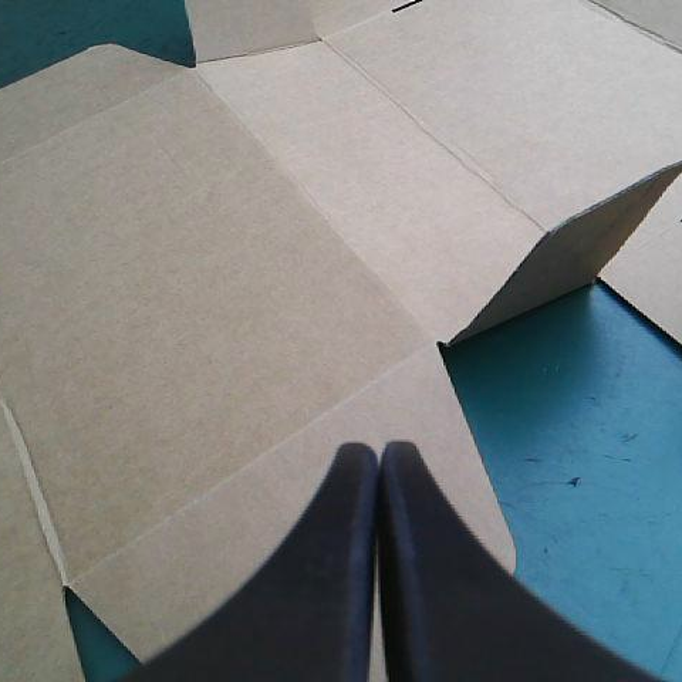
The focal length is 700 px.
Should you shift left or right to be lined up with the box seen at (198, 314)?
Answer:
Left
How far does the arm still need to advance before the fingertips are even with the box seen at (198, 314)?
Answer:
22.4 centimetres
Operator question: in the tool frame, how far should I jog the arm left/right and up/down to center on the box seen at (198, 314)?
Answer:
8.6 centimetres left, 5.4 centimetres down
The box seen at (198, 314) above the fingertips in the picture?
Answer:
Yes
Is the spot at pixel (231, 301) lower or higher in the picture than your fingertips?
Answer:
Higher
